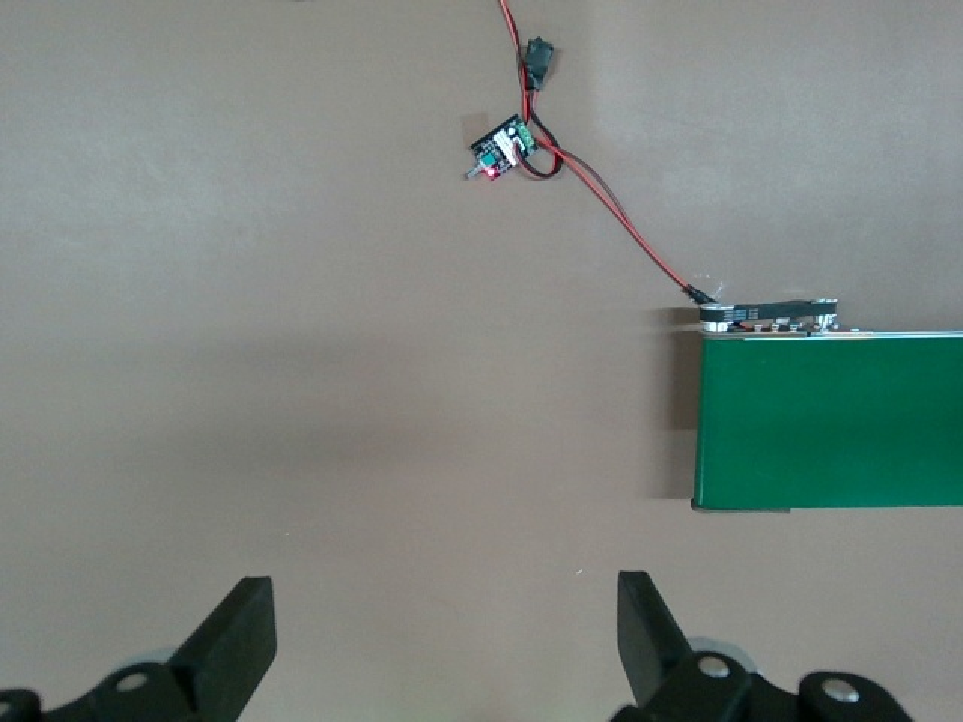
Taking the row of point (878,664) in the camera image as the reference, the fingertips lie above it.
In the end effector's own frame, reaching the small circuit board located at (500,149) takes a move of 2.2 cm right, 22.0 cm up and 36.0 cm forward.
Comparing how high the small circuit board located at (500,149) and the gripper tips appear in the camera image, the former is higher.
